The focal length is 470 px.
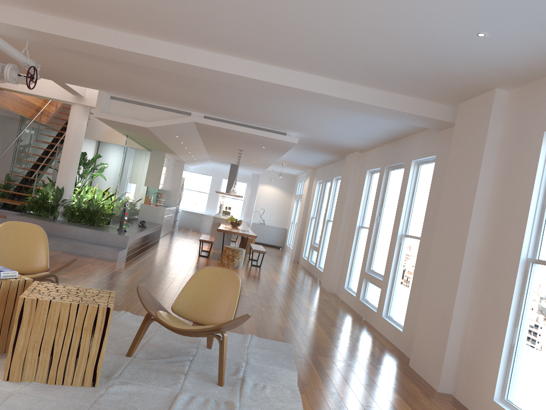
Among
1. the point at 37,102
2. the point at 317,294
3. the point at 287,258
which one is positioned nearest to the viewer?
the point at 317,294

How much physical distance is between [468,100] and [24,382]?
4.51 m

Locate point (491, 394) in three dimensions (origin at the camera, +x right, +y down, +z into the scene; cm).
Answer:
(171, 148, 370)

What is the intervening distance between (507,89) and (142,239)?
921cm

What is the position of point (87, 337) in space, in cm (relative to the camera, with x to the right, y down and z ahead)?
(-117, 83, 297)

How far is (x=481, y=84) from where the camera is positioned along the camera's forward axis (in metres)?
4.27

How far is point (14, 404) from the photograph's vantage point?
2589 millimetres

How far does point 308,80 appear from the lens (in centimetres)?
497

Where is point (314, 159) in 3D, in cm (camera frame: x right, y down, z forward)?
(100, -109, 1148)

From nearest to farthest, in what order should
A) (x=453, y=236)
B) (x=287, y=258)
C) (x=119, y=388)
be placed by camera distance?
(x=119, y=388) → (x=453, y=236) → (x=287, y=258)

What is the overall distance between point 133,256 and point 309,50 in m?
5.72

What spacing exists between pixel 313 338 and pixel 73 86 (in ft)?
19.7

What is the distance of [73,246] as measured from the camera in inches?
303

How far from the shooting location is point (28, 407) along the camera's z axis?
2.60m

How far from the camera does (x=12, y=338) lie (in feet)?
9.34

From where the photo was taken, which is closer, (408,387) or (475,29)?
(475,29)

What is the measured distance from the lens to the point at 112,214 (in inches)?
373

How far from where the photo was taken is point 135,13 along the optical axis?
418 cm

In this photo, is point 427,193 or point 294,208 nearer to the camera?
point 427,193

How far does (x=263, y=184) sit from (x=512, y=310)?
14.1 meters

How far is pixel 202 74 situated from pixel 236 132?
3119 mm

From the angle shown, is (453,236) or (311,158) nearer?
(453,236)

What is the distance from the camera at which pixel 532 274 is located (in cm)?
362
